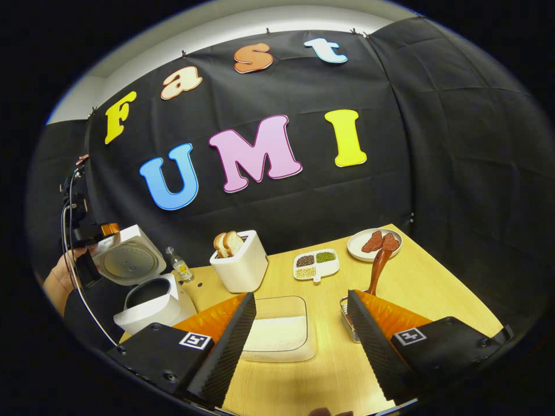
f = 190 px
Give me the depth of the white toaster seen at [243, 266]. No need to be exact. 54 cm.
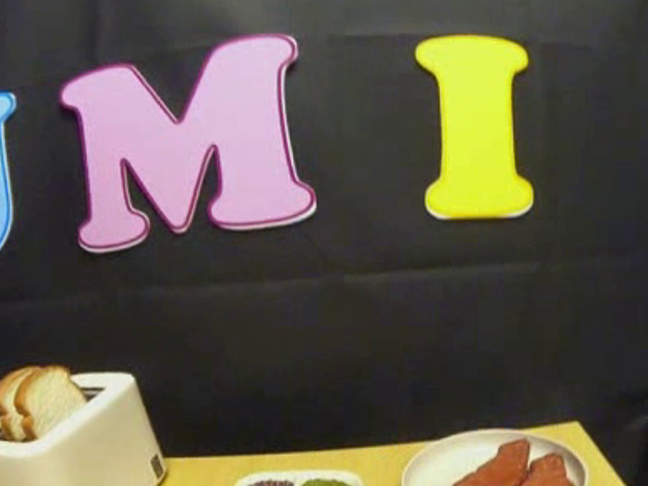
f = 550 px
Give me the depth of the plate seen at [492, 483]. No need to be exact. 47 cm.
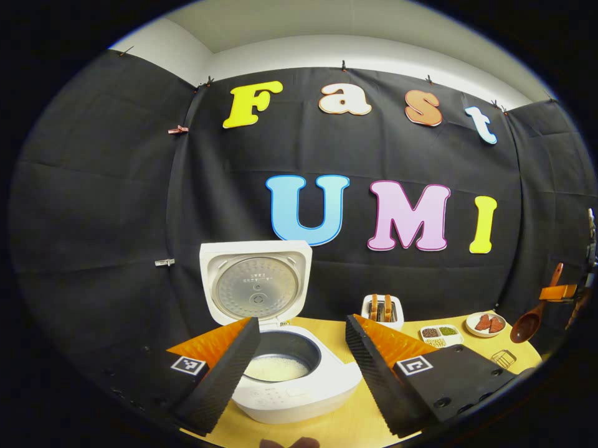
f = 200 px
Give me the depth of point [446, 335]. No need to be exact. 45 cm.
